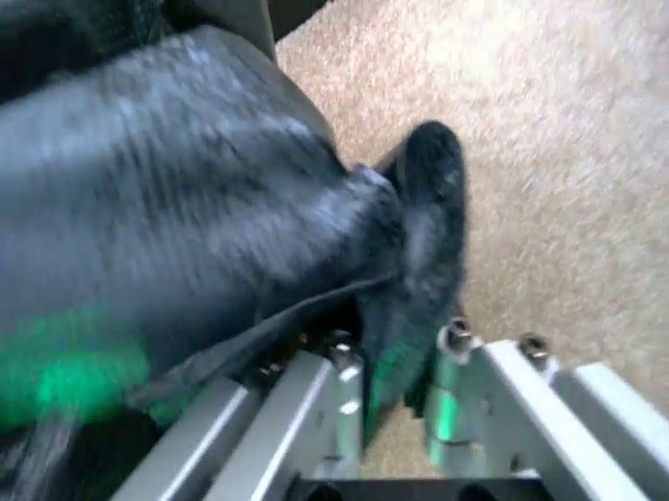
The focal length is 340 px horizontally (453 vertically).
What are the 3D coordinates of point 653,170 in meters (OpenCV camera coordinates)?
(0.253, -0.049, 0.257)

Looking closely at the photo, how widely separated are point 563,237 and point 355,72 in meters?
0.26

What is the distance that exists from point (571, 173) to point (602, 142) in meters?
0.03

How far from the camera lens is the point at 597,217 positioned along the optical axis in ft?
0.87

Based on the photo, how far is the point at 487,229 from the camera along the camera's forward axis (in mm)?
297

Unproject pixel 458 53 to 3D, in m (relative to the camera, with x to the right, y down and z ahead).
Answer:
(0.138, -0.161, 0.356)

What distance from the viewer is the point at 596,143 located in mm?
279

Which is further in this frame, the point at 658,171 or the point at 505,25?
the point at 505,25

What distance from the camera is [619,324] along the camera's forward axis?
0.788ft

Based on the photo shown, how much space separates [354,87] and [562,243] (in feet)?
0.83

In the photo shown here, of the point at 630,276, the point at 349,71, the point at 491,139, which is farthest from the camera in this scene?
the point at 349,71

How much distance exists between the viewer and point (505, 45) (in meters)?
0.34

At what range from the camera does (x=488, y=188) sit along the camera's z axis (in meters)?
0.31

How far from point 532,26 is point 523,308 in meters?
0.22

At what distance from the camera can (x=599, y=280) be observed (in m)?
0.25

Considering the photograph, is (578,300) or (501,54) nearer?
(578,300)

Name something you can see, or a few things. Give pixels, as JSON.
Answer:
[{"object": "garbage bag", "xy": [188, 240]}]

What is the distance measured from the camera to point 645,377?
227 millimetres
